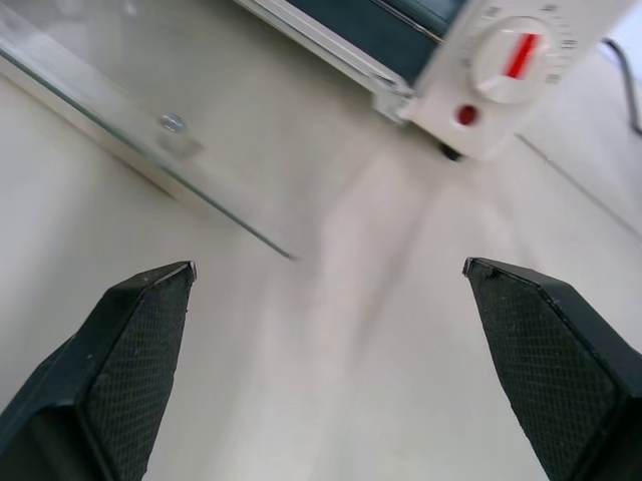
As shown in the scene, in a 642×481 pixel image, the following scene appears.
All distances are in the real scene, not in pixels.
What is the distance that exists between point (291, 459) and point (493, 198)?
0.212 m

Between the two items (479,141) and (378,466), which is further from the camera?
(479,141)

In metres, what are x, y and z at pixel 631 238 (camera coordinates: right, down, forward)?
(0.235, -0.001, 0.291)

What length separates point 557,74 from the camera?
20.1cm

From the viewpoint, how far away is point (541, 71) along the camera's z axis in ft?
0.665

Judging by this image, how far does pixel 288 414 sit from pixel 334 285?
0.211 feet

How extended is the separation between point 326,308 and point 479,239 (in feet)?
0.376

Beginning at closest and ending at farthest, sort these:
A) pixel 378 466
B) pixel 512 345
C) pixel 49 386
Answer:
pixel 49 386
pixel 512 345
pixel 378 466

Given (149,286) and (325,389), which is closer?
(149,286)

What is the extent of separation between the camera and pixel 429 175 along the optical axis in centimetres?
26.4

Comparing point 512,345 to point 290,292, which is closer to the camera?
point 512,345

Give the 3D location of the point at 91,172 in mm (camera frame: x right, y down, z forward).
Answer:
(-108, -32, 189)

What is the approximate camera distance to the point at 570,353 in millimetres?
64

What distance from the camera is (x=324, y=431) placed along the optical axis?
6.11 inches

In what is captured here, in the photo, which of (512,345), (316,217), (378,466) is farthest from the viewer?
(316,217)

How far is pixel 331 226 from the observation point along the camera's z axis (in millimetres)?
216

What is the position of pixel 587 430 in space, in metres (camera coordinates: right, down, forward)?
(0.042, 0.030, 0.060)

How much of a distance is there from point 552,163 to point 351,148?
0.182 meters

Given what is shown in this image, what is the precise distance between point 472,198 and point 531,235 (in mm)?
45

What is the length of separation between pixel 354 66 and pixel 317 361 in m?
0.174

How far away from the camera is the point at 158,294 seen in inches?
3.13

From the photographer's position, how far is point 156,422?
0.252ft

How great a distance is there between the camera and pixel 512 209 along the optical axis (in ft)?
0.885
